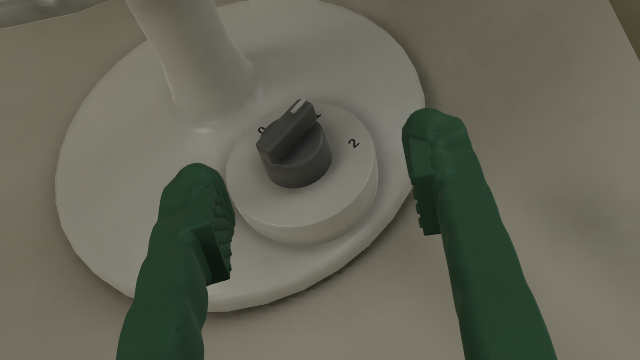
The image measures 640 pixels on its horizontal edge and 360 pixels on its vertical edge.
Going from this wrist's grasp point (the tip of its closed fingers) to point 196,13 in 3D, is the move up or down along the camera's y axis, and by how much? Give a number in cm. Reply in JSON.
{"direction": "up", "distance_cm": 6.8}

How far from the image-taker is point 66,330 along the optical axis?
0.267m

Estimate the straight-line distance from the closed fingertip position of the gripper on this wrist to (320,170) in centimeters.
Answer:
6.5

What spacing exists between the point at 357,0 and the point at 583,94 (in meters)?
0.154

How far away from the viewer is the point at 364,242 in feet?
0.828

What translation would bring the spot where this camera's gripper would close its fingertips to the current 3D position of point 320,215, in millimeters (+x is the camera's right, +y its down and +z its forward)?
(1, 17, 59)

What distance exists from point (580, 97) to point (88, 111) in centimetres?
27.5

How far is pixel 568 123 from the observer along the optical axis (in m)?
0.277

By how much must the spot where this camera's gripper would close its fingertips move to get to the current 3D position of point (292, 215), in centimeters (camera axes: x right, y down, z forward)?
(-1.1, 1.7, 6.1)

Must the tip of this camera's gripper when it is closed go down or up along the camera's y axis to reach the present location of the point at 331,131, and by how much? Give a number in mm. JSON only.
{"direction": "up", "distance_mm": 21}

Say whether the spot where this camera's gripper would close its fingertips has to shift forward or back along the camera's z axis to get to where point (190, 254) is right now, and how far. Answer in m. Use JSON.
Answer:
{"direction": "back", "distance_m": 0.042}

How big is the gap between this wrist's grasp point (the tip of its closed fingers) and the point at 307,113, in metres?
0.064

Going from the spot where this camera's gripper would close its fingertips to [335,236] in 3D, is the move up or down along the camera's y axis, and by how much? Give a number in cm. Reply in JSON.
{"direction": "down", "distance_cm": 2.7}

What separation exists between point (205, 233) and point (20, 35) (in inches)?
14.16

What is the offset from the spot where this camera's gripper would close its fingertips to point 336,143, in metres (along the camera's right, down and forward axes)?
(0.009, -0.015, 0.078)

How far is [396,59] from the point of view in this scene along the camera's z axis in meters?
0.302

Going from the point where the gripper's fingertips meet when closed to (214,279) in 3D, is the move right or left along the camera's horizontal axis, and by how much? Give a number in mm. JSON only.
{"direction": "left", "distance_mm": 27}

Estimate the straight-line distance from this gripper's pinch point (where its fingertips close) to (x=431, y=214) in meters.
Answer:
0.047

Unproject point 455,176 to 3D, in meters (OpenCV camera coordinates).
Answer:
(0.033, -0.001, 0.132)

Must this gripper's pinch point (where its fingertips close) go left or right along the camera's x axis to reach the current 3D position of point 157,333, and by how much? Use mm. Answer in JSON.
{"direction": "left", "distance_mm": 29}
